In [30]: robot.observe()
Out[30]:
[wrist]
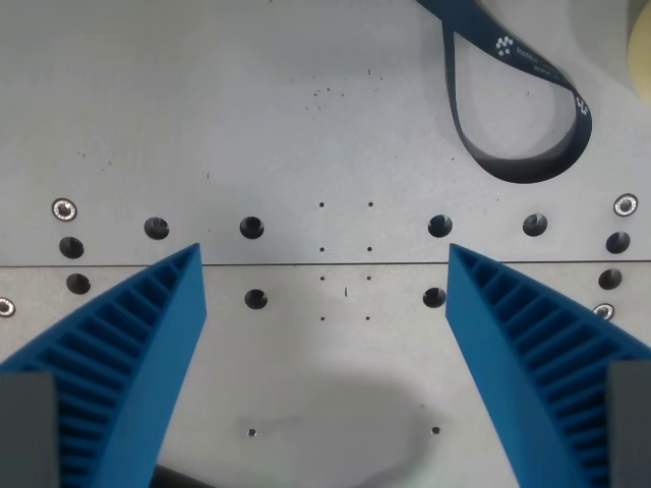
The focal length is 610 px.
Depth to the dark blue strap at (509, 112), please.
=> Approximately 0.425 m
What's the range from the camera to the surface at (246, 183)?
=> Approximately 0.444 m
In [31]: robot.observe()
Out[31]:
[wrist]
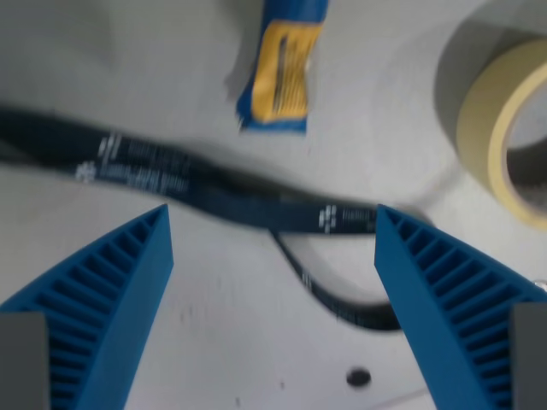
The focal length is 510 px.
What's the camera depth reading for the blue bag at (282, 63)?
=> Approximately 0.262 m
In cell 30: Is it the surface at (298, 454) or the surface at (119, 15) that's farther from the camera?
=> The surface at (298, 454)
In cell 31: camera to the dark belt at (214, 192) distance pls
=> Approximately 0.304 m
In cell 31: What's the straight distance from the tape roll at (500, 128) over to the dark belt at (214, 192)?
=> Approximately 0.158 m
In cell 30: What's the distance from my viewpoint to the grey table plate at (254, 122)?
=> Approximately 0.425 m
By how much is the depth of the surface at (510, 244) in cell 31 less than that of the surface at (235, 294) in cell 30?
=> 0.145 m
